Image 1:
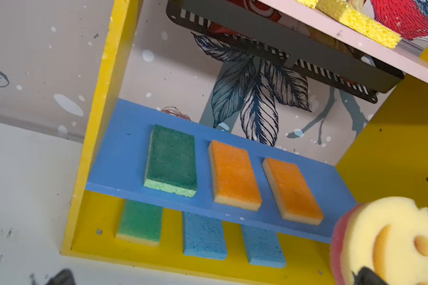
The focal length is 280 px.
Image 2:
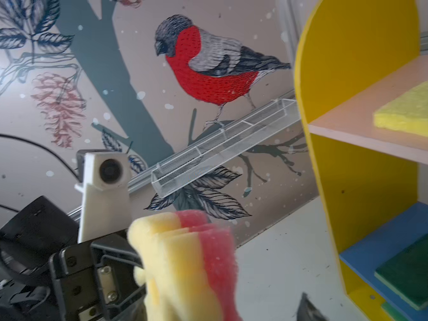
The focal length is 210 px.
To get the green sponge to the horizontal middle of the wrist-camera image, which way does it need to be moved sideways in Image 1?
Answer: right
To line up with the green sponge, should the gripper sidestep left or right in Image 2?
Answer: right
